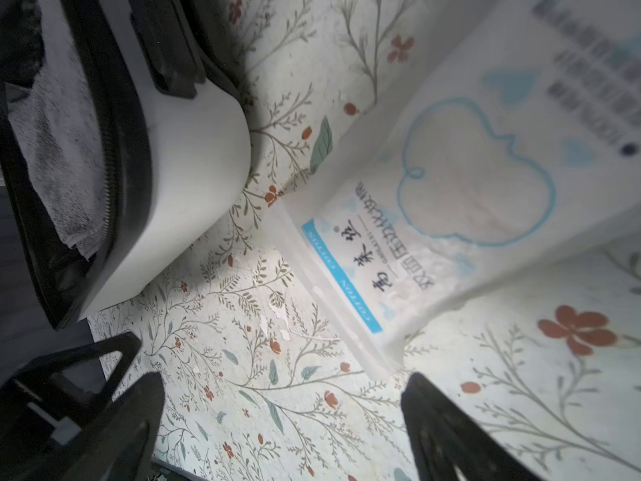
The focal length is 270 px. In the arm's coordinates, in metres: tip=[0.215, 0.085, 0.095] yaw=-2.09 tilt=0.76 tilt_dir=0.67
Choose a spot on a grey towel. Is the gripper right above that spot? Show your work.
Grey towel: at (53, 119)
Going straight down, the gripper lands at: (358, 320)
Gap right in the picture: about -0.384 m
Gap up in the picture: about 0.130 m
Picture right, in the arm's axes = (cos(yaw), sin(yaw)) = (cos(-2.09), sin(-2.09)) = (-0.496, -0.868)
Picture up, in the arm's axes = (-sin(yaw), cos(yaw)) = (0.868, -0.496)
Move = gap right * picture right + gap up * picture up = -0.384 * (-0.496, -0.868) + 0.130 * (0.868, -0.496) = (0.303, 0.269) m
New position = tip + move = (0.215, 0.085) + (0.303, 0.269) = (0.518, 0.354) m
Distance to move = sqrt(0.303^2 + 0.269^2) = 0.405 m
Lined up (within 0.02 m)? 0.405 >= 0.02, so no
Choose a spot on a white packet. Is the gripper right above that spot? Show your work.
White packet: at (510, 159)
Going straight down, the gripper lands at: (358, 320)
Gap right in the picture: about 0.051 m
Gap up in the picture: about 0.073 m
Picture right, in the arm's axes = (cos(yaw), sin(yaw)) = (cos(-2.09), sin(-2.09)) = (-0.496, -0.868)
Picture up, in the arm's axes = (-sin(yaw), cos(yaw)) = (0.868, -0.496)
Move = gap right * picture right + gap up * picture up = 0.051 * (-0.496, -0.868) + 0.073 * (0.868, -0.496) = (0.038, -0.080) m
New position = tip + move = (0.215, 0.085) + (0.038, -0.080) = (0.253, 0.005) m
Distance to move = sqrt(0.038^2 + (-0.080)^2) = 0.089 m
Lined up (within 0.02 m)? 0.089 >= 0.02, so no
